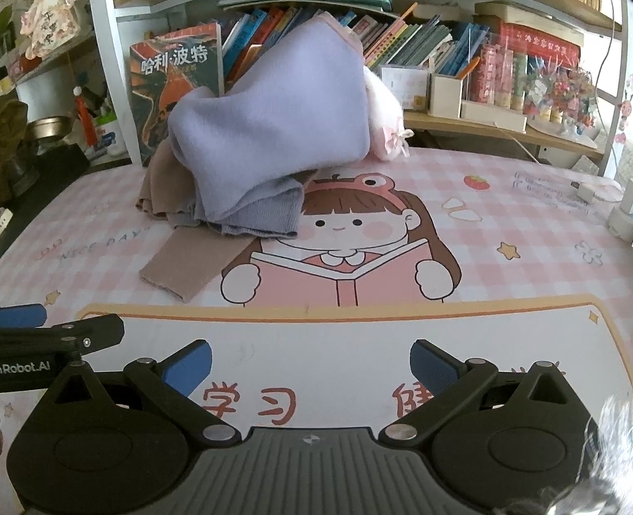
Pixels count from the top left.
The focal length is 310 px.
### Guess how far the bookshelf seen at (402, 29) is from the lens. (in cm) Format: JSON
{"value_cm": 40.9}

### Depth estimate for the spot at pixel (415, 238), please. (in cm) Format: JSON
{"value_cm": 28.7}

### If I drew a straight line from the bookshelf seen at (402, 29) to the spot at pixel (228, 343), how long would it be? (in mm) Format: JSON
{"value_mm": 536}

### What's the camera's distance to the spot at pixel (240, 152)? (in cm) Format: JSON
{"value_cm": 26.6}

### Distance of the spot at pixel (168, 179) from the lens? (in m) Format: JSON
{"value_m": 0.345}

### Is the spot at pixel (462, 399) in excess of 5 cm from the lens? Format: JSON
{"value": true}

